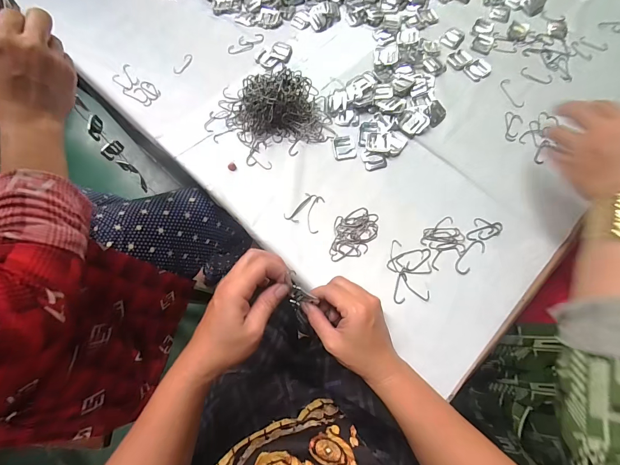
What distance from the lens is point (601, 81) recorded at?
486 millimetres

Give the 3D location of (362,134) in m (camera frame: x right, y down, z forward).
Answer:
(0.076, -0.141, 0.454)

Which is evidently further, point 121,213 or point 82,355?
point 121,213

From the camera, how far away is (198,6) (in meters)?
0.554

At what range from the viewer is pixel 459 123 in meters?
0.467

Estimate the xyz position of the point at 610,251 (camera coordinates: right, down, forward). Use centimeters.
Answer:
(27.6, 1.8, 29.2)

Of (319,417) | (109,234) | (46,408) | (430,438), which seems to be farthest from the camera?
(109,234)

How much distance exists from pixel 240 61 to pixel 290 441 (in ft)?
1.754

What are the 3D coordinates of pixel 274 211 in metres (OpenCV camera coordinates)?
(-0.047, -0.028, 0.425)

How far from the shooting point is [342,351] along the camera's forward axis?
0.323m

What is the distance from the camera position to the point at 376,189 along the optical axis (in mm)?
436

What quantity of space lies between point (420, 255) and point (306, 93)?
0.278m

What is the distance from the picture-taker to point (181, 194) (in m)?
0.560

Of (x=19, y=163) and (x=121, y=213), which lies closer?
(x=19, y=163)

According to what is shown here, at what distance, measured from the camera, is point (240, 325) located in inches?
11.26

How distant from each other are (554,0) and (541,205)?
1.308 ft

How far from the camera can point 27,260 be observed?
264mm

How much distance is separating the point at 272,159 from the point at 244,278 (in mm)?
214

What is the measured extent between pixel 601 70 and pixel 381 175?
0.398 m

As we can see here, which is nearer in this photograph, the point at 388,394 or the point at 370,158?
the point at 388,394

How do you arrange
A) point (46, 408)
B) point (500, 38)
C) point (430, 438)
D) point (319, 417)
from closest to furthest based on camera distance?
1. point (430, 438)
2. point (319, 417)
3. point (46, 408)
4. point (500, 38)

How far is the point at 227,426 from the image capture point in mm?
419

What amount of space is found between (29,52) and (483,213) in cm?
53.4
